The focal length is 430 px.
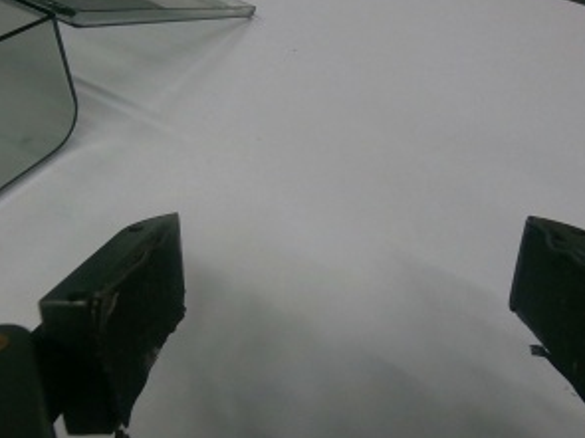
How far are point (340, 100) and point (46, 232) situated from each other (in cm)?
13.4

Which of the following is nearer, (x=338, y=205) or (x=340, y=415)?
(x=340, y=415)

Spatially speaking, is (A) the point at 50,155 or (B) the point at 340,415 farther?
(A) the point at 50,155

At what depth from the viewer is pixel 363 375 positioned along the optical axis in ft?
0.395

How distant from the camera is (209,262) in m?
0.137

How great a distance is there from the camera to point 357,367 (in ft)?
0.399

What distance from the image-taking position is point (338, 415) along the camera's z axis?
11.3 centimetres

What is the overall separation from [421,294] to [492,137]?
0.338 feet

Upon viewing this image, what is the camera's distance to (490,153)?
7.61 inches

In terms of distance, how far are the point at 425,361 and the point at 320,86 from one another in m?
0.137

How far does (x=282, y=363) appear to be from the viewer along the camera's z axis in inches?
4.71

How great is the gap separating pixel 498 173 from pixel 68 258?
0.169 metres

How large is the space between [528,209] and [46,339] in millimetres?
174

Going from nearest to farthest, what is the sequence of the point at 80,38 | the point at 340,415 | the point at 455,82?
the point at 340,415 < the point at 80,38 < the point at 455,82

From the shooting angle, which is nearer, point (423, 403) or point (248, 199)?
point (423, 403)

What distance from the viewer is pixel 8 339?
0.061 metres

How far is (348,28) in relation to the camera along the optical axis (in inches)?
9.78

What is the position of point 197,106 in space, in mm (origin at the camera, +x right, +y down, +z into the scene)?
(-40, -48, 185)

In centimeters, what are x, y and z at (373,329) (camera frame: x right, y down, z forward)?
(2.5, 3.4, 13.0)

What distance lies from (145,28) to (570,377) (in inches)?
8.88

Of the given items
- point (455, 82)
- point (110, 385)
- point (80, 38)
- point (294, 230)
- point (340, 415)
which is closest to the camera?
point (110, 385)

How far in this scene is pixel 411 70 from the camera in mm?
230

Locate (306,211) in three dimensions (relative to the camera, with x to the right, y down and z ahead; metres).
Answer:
(0.005, -0.003, 0.156)
